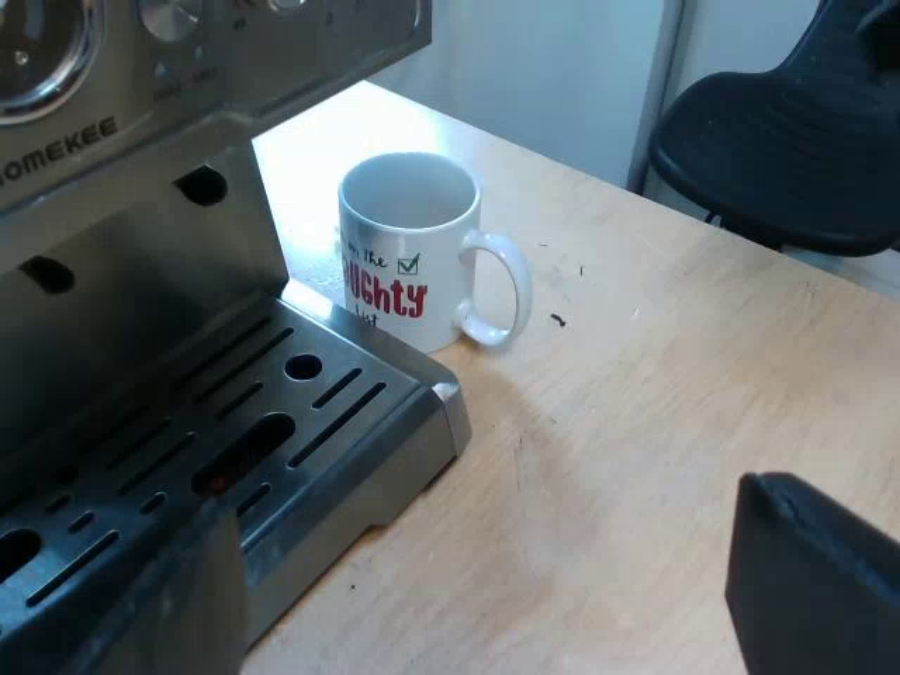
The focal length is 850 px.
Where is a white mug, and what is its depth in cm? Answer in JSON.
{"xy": [408, 252], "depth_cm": 46.1}
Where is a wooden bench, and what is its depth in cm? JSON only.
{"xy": [663, 422], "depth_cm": 49.1}
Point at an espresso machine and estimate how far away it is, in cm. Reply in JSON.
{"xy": [127, 269], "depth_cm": 38.1}
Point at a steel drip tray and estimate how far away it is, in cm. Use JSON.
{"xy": [373, 480], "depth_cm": 39.2}
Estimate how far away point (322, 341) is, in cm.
44.2
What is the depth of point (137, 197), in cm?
23.6
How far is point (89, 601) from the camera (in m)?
0.087
